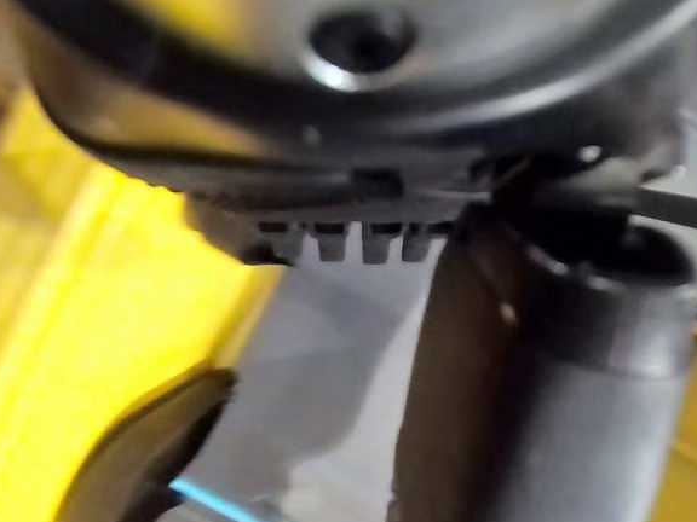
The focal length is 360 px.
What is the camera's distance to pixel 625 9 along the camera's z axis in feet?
0.129

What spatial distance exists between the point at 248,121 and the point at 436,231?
0.061 m

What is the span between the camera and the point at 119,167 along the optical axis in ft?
0.191

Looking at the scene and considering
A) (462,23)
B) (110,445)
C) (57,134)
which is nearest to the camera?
(462,23)

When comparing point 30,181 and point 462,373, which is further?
point 30,181

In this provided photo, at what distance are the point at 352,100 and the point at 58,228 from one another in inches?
5.60

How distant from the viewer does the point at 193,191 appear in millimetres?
64

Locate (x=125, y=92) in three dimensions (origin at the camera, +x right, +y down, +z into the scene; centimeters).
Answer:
(-2.8, -2.1, 4.8)

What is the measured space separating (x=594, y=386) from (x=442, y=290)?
0.030 meters

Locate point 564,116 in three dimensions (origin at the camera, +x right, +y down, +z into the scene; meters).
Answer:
(0.027, -0.018, 0.045)

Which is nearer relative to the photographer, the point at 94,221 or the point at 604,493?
the point at 604,493

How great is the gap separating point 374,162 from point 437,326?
3.4 centimetres

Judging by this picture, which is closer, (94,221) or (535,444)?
(535,444)

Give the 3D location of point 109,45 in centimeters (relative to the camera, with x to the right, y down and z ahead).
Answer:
(-2.8, -2.5, 4.5)

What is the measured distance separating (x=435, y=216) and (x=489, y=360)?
33 millimetres

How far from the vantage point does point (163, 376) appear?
0.996 ft

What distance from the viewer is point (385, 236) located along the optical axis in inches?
3.86

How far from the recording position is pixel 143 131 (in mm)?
51

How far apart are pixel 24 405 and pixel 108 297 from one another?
57mm

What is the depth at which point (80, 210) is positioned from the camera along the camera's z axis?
13.9cm

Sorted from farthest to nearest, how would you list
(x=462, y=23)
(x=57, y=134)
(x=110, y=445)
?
(x=110, y=445) → (x=57, y=134) → (x=462, y=23)

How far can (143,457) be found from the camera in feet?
0.848

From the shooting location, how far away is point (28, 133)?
13.5 centimetres
